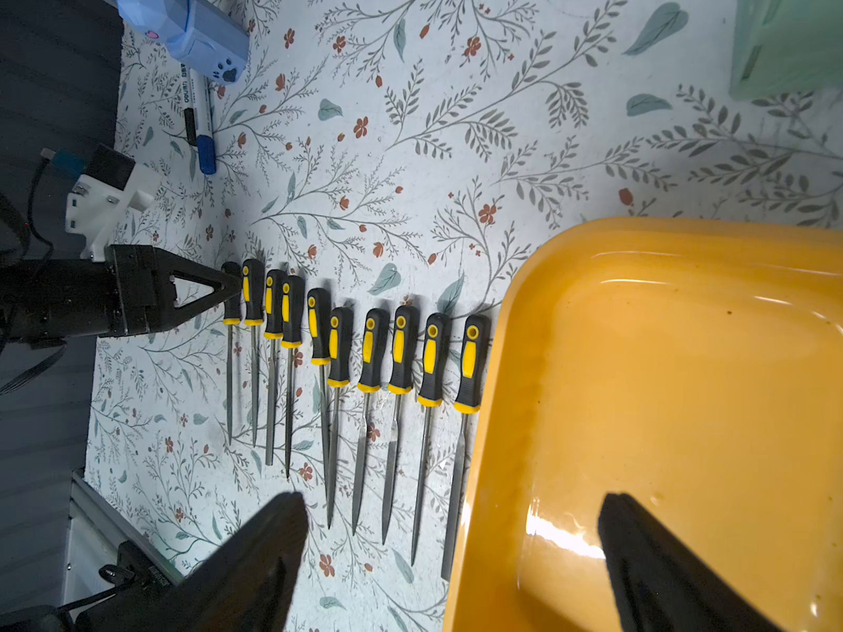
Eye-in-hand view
the slim black-and-yellow-handled steel file at column 477, row 323 side-to-side offset (centimetres; count left as positive): -1.2
axial distance tip to the slim black-and-yellow-handled steel file at column 477, row 323 (centimetres): 14.1
